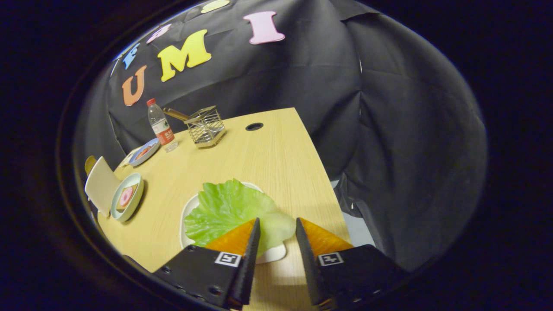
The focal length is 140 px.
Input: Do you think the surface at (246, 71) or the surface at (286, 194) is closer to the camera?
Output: surface at (286, 194)
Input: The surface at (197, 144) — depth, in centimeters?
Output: 34.8
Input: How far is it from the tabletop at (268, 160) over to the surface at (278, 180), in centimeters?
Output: 6.6
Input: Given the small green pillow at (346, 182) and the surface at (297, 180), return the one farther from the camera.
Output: not found
